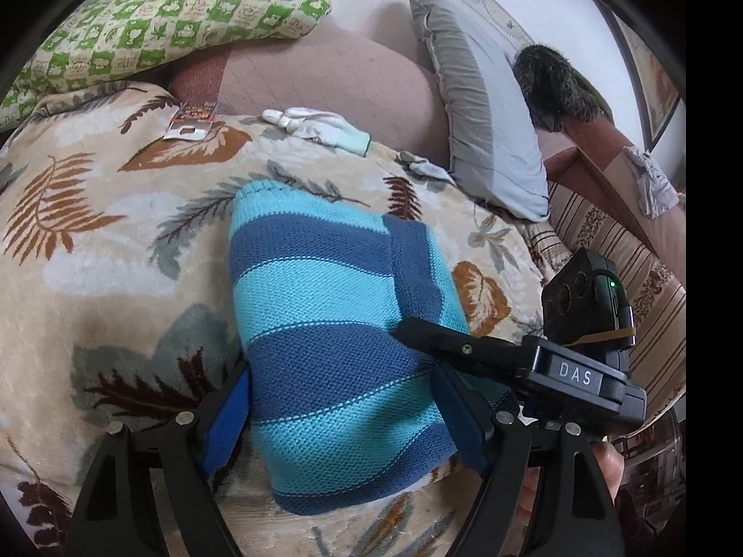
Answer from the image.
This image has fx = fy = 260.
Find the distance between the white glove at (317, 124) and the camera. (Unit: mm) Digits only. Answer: 347
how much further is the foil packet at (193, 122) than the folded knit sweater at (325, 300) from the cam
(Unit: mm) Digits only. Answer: 108
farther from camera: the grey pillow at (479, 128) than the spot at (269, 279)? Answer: yes
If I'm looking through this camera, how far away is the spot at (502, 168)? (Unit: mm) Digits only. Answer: 369
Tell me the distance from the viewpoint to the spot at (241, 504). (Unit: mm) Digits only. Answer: 99
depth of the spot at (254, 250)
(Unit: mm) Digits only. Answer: 134
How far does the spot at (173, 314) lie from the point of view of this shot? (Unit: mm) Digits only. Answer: 143
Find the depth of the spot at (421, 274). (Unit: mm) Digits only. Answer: 173
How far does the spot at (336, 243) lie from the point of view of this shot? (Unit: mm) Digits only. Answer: 154
